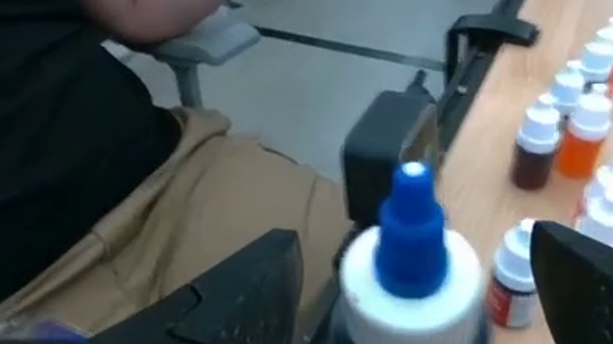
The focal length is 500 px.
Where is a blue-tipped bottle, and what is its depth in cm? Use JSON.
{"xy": [410, 288], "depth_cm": 8.9}
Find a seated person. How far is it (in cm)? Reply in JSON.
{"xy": [42, 75], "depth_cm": 42.8}
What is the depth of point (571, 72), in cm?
24.3
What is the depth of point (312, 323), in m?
0.199
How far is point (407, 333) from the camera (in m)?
0.088
